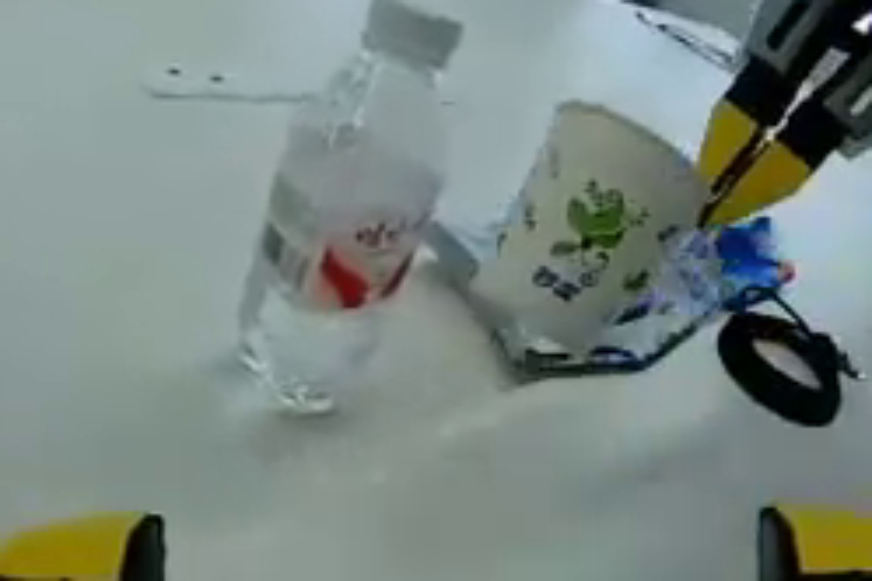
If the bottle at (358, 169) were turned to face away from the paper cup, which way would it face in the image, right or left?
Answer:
left
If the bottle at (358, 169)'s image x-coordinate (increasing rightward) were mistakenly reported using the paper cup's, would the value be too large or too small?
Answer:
too large
